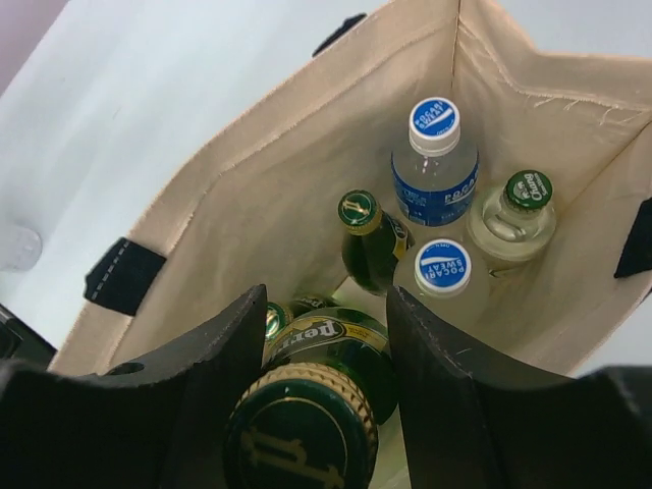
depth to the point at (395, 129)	11 inches.
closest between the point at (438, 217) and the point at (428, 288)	The point at (428, 288).
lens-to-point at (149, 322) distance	9 inches.
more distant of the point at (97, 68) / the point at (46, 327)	The point at (97, 68).
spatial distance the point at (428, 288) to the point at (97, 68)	26 inches.
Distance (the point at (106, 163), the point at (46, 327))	9 inches.
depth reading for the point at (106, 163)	22 inches.
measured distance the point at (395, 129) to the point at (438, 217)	3 inches.
